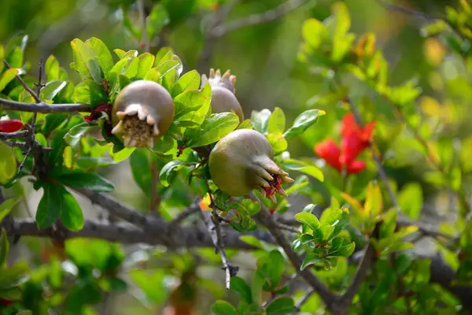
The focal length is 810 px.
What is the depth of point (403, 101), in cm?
71.8
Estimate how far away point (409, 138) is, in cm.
74.3
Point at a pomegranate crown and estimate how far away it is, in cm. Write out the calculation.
Location: (220, 79)
Edge pixels: (201, 75), (235, 83)
Size in the image = √((235 - 201)² + (83 - 75)²) = 35 px
Physical size ≈ 2.3 cm
Distance from the camera = focal length · physical size / size in the image = 810 · 2.3 / 35 = 53.2 cm
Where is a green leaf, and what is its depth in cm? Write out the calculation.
Location: (85, 180)
Edge pixels: (57, 176), (114, 187)
Size in the image = √((114 - 57)² + (187 - 176)²) = 58 px
Physical size ≈ 4.0 cm
Distance from the camera = focal length · physical size / size in the image = 810 · 4.0 / 58 = 55.9 cm
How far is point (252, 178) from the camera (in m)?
0.470
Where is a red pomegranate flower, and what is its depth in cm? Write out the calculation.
Location: (348, 146)
Edge pixels: (331, 165), (372, 121)
Size in the image = √((372 - 331)² + (165 - 121)²) = 60 px
Physical size ≈ 5.3 cm
Distance from the camera = focal length · physical size / size in the image = 810 · 5.3 / 60 = 71.5 cm
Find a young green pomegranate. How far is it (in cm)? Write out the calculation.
Location: (246, 165)
Edge pixels: (214, 147), (285, 194)
Size in the image = √((285 - 214)² + (194 - 147)²) = 85 px
Physical size ≈ 5.0 cm
Distance from the camera = focal length · physical size / size in the image = 810 · 5.0 / 85 = 47.6 cm
